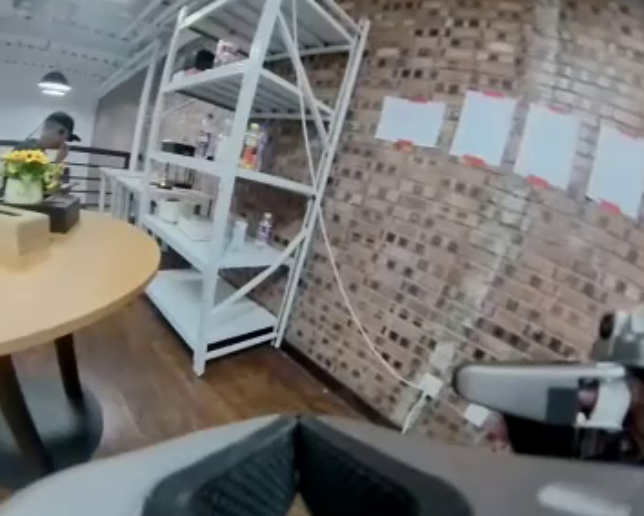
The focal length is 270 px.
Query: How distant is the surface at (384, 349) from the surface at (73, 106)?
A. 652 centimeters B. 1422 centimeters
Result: A
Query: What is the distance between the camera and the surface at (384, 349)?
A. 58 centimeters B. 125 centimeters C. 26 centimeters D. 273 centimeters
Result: B
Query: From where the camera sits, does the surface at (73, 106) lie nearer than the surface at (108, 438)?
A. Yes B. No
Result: B
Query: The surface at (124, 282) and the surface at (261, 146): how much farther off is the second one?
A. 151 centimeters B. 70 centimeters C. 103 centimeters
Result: B
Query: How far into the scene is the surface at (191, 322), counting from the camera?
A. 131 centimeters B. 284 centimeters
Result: A
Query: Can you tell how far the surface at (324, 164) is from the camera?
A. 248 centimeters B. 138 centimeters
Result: B
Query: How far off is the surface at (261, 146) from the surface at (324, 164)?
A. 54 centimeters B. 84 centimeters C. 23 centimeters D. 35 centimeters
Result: D
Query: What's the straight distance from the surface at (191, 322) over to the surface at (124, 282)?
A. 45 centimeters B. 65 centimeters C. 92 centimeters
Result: C
